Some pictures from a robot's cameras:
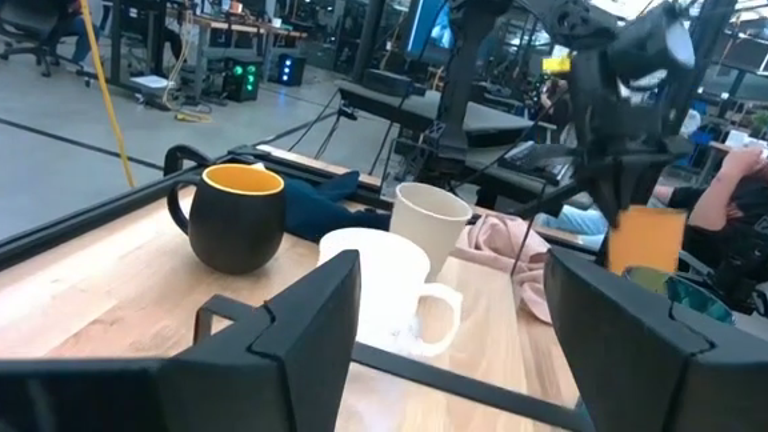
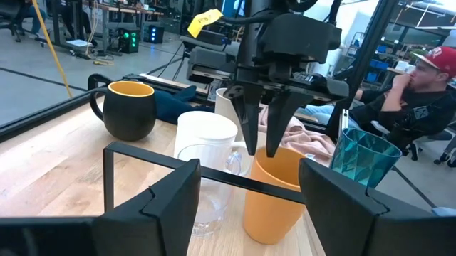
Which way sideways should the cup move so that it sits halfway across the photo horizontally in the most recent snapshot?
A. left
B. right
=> A
